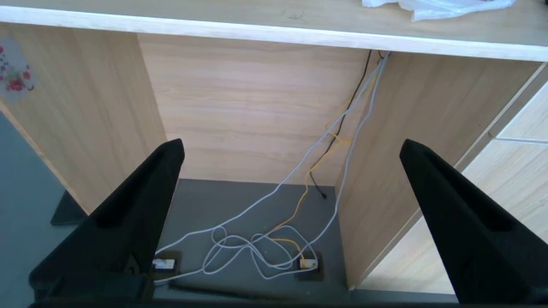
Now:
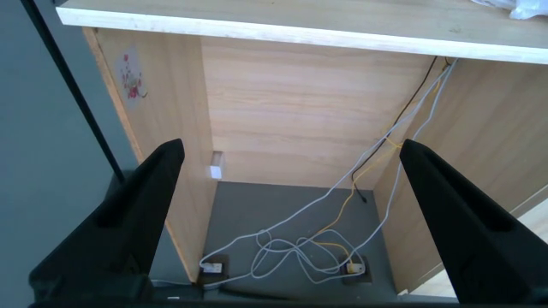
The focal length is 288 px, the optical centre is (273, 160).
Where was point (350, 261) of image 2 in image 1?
[302, 256]
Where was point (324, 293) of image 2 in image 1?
[274, 289]
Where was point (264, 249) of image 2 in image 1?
[217, 245]
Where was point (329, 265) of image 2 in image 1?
[282, 261]
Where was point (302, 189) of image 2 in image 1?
[262, 186]
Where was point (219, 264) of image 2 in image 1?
[172, 260]
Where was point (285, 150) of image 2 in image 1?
[240, 146]
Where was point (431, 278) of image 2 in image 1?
[371, 271]
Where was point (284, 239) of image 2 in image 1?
[239, 235]
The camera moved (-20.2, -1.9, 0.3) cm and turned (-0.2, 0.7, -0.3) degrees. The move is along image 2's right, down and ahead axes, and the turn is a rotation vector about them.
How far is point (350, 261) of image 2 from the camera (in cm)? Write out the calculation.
In image 1: (302, 256)
Lens distortion: small
Corrected for the turn = (302, 256) rotated by (0.2, -0.7, 0.3) degrees = (298, 255)
Shift in x = 298 − 350 = -52 px
Pixels from centre = 298 − 273 = 25 px
Depth = (focal length × move right − pixels from centre × move ahead) ÷ shift = (288 × (-20.2) − 25 × 0.3) ÷ (-52) = (-5817.6 − 7.5) ÷ (-52) = -5825.1 ÷ (-52) = 112.0 cm
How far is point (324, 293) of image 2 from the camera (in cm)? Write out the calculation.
In image 1: (274, 289)
Lens distortion: small
Corrected for the turn = (274, 289) rotated by (0.2, -0.7, 0.3) degrees = (270, 288)
Shift in x = 270 − 324 = -54 px
Pixels from centre = 270 − 273 = -3 px
Depth = (focal length × move right − pixels from centre × move ahead) ÷ shift = (288 × (-20.2) − (-3) × 0.3) ÷ (-54) = (-5817.6 − (-0.9)) ÷ (-54) = -5816.7 ÷ (-54) = 107.7 cm
